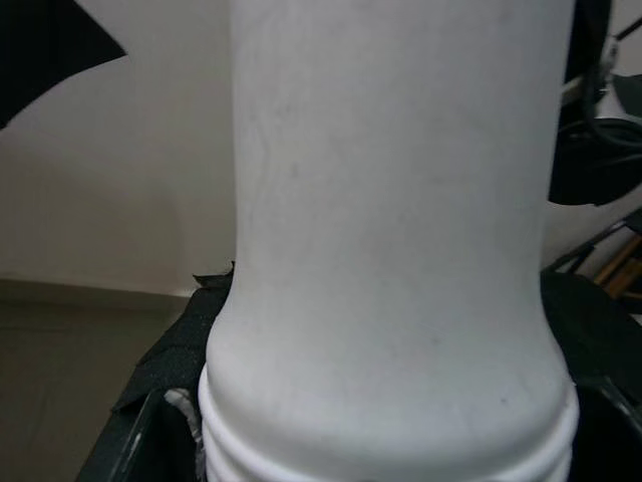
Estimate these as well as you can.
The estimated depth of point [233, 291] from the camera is 7 centimeters.
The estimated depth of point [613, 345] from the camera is 6 centimeters.
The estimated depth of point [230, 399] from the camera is 6 centimeters.
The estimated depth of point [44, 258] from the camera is 85 centimeters.
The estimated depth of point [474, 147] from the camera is 6 centimeters.
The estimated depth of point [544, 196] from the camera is 7 centimeters.
